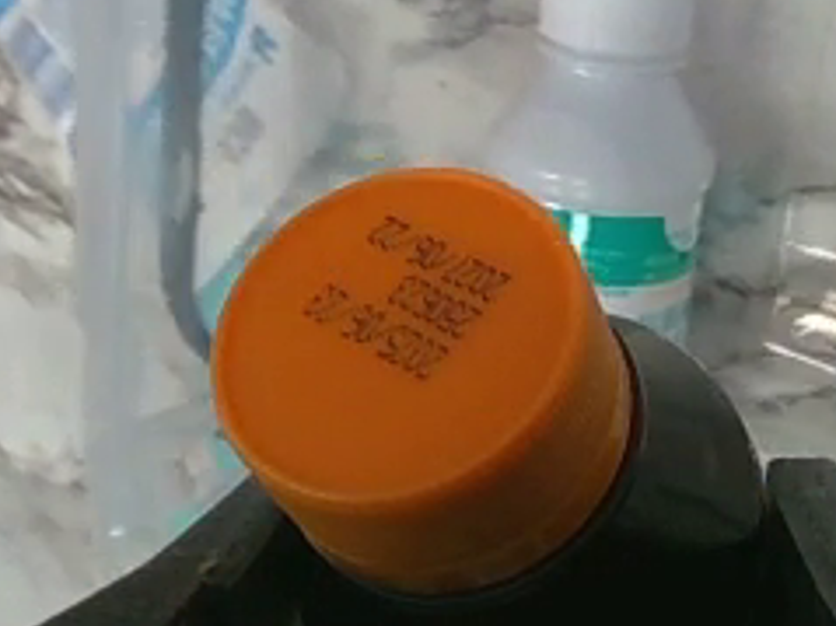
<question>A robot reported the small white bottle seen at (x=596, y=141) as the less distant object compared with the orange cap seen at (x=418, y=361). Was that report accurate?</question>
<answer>no</answer>
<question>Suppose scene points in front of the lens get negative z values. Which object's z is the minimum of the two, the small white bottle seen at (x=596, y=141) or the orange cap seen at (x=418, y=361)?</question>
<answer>the small white bottle</answer>
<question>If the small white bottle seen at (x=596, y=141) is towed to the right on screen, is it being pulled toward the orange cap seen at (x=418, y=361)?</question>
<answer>no</answer>
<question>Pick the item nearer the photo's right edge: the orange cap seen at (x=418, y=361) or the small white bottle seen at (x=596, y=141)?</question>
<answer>the small white bottle</answer>
